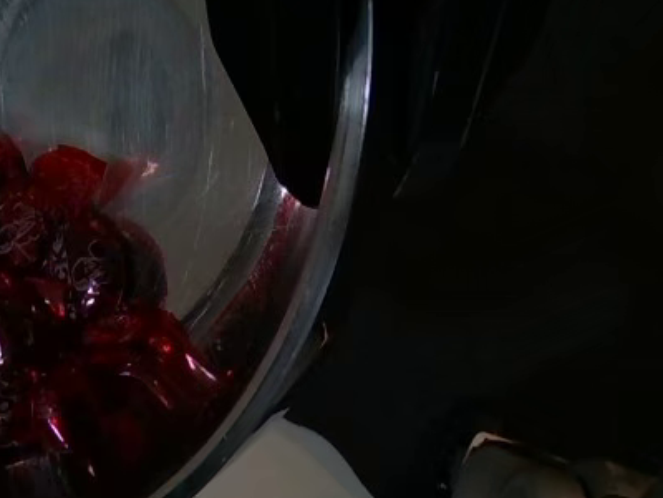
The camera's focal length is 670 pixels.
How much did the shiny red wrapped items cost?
I can't tell what they cost from this photo.

What distance separates pixel (95, 24) from the metal bowl at (309, 309)?
9.5 cm

Estimate the distance from the camera to pixel (159, 258).
14.5 cm

What depth would a depth sensor at the camera report for the metal bowl at (309, 309)?
9.8 cm

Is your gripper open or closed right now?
I can't tell for sure

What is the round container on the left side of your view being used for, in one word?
Holding

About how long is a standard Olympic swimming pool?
An Olympic swimming pool is 50 metres long.

